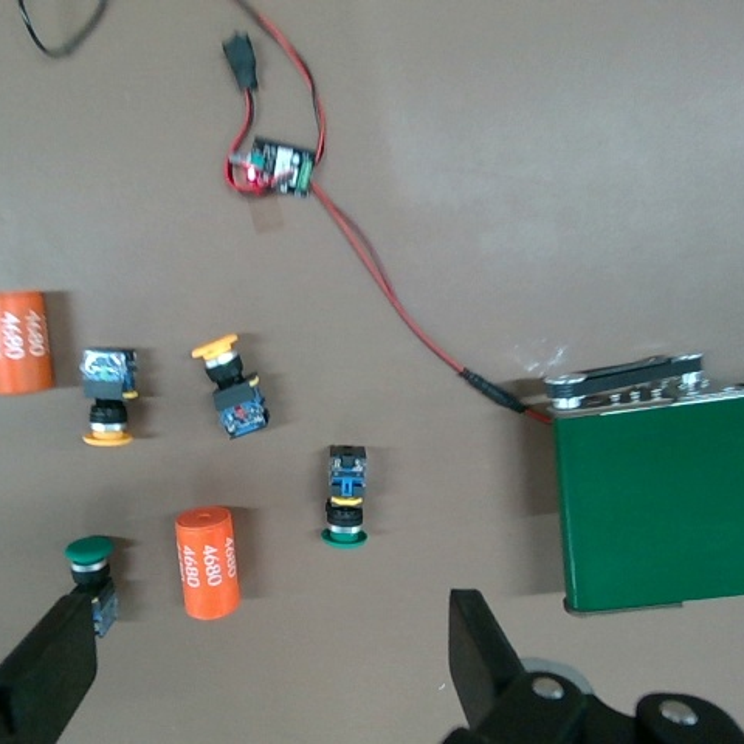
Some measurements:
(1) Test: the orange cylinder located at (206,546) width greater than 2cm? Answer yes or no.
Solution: Yes
